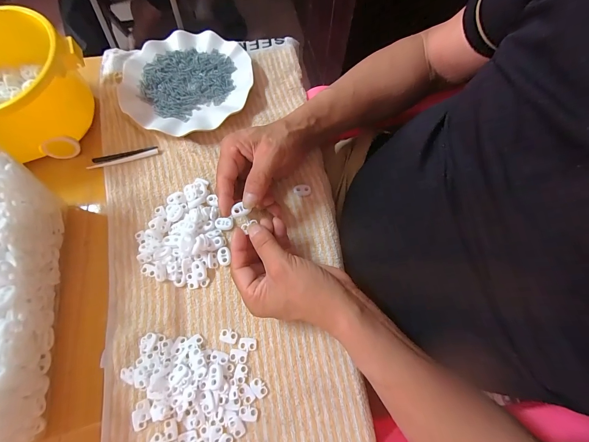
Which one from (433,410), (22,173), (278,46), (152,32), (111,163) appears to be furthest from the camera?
(152,32)

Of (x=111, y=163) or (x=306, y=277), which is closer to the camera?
(x=306, y=277)

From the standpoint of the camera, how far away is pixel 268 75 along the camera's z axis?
428 mm

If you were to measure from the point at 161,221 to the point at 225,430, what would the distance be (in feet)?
0.761

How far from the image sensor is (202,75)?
0.412 m

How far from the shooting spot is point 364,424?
285mm

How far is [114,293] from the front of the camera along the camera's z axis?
322mm

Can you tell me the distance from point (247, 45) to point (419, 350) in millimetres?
480

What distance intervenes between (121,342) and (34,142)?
26.2cm

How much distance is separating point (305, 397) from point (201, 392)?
0.340 ft

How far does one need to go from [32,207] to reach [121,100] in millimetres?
183

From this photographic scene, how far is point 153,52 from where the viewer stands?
0.413m

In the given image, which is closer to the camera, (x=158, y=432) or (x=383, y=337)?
(x=383, y=337)

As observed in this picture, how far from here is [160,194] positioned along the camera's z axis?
14.17 inches

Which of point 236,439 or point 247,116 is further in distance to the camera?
point 247,116

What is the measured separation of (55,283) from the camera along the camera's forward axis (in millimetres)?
306

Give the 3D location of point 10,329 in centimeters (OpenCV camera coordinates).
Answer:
(-24.5, 9.3, 24.0)

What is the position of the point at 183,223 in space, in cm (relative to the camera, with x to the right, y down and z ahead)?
(-13.0, 0.3, 32.8)

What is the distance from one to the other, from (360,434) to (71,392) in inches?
12.23

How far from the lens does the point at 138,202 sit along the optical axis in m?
0.355

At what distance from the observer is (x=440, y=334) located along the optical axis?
0.277 m

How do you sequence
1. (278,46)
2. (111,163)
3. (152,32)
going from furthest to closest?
1. (152,32)
2. (278,46)
3. (111,163)

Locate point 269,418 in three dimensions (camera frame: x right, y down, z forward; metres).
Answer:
(-0.025, 0.194, 0.285)
